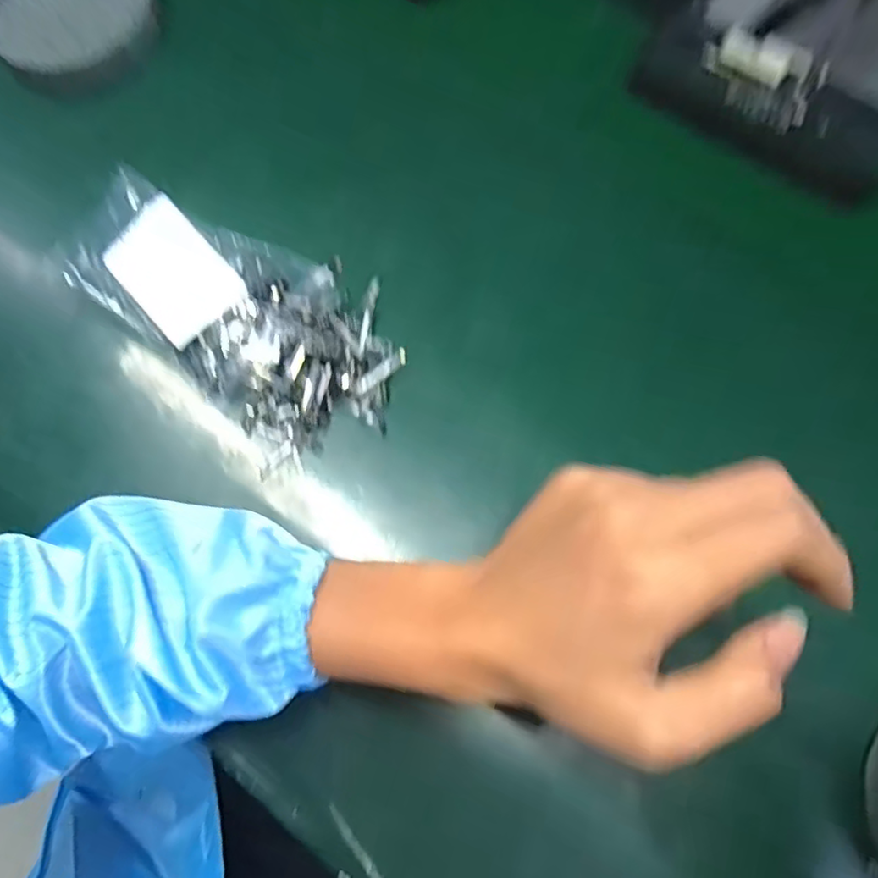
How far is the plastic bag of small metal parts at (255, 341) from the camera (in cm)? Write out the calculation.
Edges: (119, 169), (384, 434)
Real span ~ 20.6 cm
Apparent span = sqrt((384 - 119)**2 + (434 - 169)**2) = 375 px
Focal length ~ 630 px
Distance = focal length * real span / apparent span = 630 * 20.6 / 375 = 34.6 cm
